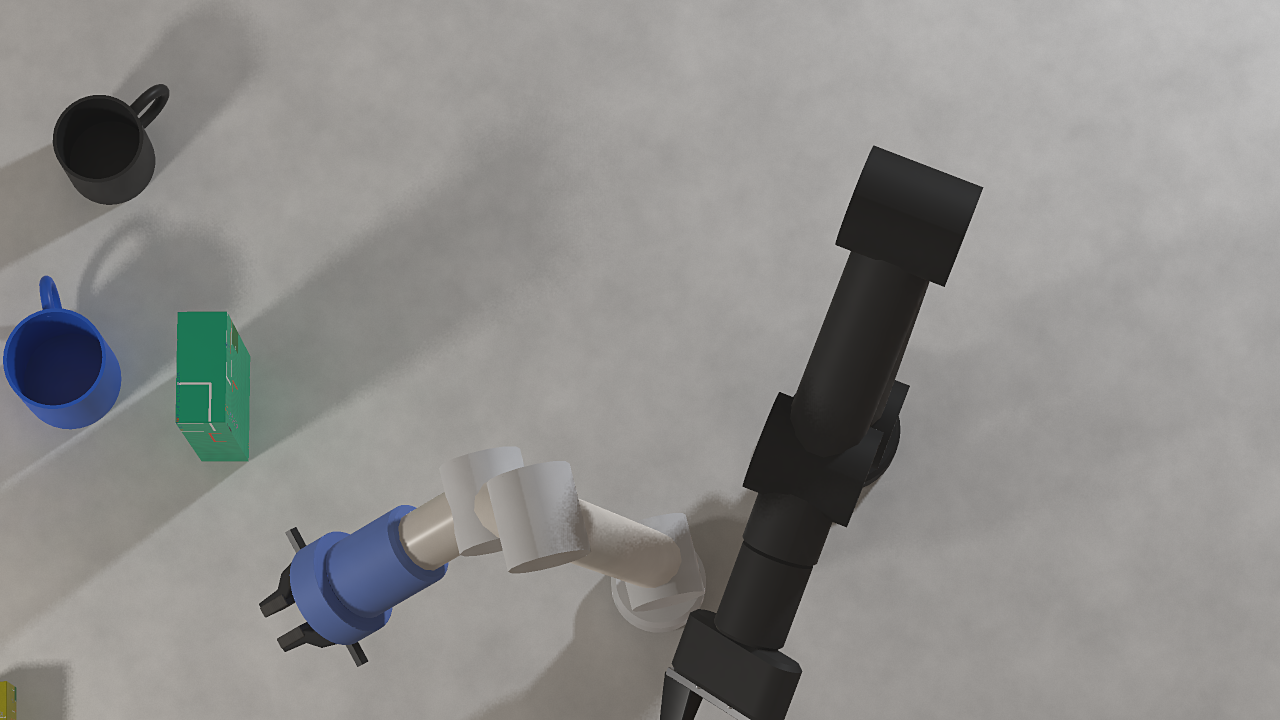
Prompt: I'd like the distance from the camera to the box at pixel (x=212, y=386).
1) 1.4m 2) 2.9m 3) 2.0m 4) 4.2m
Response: 2)

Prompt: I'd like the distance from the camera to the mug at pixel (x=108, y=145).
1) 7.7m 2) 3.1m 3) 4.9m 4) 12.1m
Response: 2)

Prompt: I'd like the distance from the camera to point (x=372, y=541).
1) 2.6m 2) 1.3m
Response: 1)

